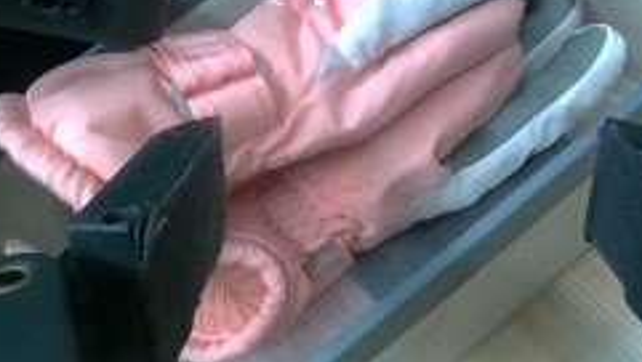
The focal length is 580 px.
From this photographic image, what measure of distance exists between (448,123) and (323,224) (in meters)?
0.05

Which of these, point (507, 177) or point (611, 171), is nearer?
point (611, 171)

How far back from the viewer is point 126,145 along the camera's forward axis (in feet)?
0.51

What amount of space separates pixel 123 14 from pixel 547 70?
142 mm

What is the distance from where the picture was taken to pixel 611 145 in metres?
0.09

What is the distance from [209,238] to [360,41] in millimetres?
95

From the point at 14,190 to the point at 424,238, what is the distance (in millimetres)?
181

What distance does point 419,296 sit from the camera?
14.7cm

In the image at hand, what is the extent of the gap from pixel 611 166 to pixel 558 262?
129 mm

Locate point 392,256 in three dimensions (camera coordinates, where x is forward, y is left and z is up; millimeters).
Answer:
(214, -27, -28)

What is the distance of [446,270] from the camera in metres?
0.15

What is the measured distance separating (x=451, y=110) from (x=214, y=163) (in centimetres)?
11.2

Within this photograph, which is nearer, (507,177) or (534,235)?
(534,235)

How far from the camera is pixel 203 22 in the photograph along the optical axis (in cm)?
27.6

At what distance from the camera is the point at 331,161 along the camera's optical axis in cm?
18.6

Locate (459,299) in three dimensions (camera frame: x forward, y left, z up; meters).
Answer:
(0.176, -0.042, -0.036)

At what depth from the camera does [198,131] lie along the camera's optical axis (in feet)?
0.31

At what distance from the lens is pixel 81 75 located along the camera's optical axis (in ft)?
0.53

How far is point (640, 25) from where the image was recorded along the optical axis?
22.3 centimetres

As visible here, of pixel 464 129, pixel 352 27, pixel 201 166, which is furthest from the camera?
pixel 464 129

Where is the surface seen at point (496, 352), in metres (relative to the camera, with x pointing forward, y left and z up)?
(0.216, -0.065, -0.063)

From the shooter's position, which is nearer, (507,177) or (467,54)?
(467,54)

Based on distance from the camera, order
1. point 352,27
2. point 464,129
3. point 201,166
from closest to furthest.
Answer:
point 201,166, point 352,27, point 464,129
